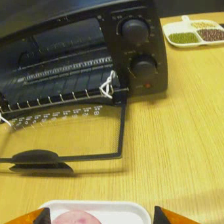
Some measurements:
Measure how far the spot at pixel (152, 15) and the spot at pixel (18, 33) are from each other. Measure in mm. ~187 millimeters
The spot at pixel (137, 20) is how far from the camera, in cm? Estimated at 24.7 centimeters.
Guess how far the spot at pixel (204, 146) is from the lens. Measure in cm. 26.5 centimeters from the camera.
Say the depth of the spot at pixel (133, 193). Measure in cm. 24.8 centimeters or so.
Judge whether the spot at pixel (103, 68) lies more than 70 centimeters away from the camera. Nope
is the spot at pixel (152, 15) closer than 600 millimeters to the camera Yep
